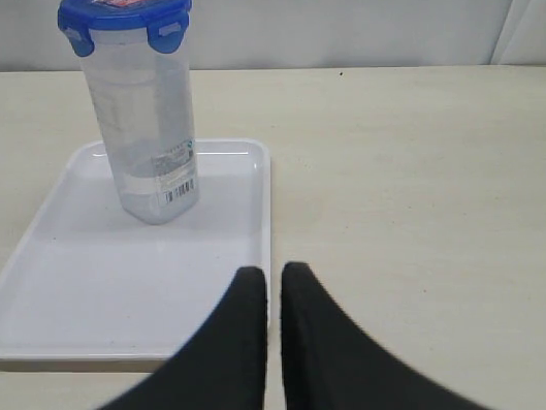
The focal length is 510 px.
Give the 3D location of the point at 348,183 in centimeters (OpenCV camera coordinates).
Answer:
(7.1, -2.1, 48.5)

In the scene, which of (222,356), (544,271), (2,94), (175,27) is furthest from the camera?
(2,94)

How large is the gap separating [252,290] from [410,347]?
266 mm

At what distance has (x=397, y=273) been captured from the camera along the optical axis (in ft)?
1.284

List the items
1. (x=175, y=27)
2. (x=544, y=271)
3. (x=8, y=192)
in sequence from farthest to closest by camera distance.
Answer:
1. (x=8, y=192)
2. (x=544, y=271)
3. (x=175, y=27)

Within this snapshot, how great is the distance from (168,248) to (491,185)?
0.301 meters

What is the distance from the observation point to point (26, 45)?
69.5cm

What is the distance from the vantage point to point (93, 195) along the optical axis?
1.530 ft

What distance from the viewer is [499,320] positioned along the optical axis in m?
0.358

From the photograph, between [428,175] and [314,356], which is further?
[428,175]

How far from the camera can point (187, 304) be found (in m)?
0.366

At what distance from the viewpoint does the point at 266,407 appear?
309 mm

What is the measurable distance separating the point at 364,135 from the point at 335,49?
0.653ft

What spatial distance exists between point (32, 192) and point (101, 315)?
17.6cm

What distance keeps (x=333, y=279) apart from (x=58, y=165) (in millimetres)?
303

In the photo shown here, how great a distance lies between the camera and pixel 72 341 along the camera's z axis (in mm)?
339

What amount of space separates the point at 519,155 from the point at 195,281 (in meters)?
0.357

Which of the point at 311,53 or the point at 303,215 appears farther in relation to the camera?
the point at 311,53

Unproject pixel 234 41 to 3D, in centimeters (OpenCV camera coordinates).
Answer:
(-5.2, -22.4, 69.0)

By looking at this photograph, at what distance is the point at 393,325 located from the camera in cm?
35.1

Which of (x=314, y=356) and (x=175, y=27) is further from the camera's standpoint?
(x=175, y=27)

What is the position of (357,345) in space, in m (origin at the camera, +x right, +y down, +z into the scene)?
(0.013, 0.022, 0.080)

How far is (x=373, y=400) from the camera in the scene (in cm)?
6.3
